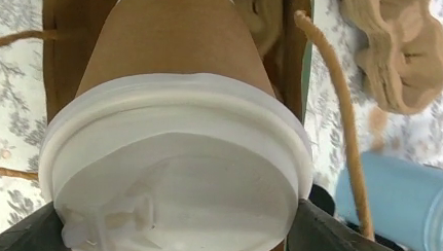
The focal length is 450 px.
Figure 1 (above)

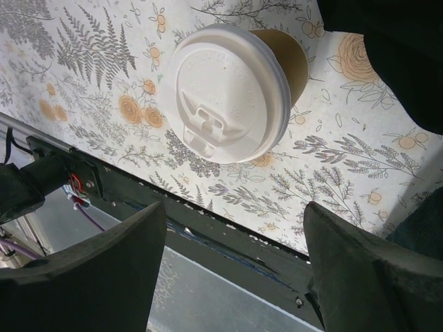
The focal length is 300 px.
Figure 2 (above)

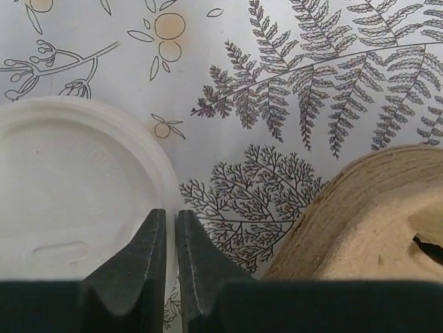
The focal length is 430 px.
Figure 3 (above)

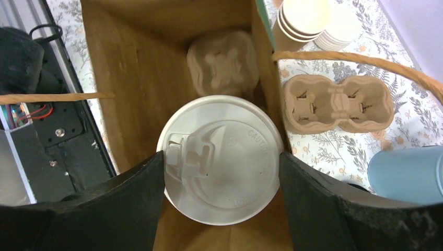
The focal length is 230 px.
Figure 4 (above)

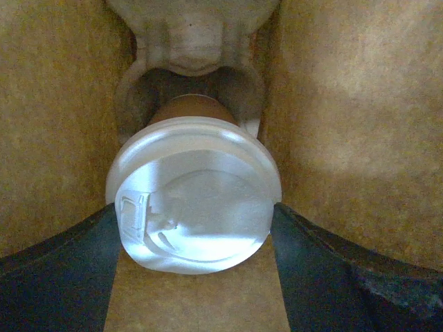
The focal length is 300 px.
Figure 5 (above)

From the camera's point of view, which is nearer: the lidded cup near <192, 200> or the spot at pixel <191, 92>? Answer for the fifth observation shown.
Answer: The lidded cup near <192, 200>.
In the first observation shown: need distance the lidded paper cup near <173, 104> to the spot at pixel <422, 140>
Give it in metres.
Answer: 0.659 m.
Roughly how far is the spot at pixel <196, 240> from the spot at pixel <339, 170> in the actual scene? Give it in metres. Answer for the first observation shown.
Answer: 0.509 m.
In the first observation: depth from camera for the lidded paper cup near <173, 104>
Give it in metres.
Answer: 0.127 m.
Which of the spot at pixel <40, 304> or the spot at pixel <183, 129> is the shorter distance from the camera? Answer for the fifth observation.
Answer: The spot at pixel <40, 304>.
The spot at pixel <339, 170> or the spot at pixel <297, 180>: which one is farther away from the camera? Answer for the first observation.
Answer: The spot at pixel <339, 170>.
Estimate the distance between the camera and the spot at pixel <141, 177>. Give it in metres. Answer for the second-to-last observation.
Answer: 0.102 m.
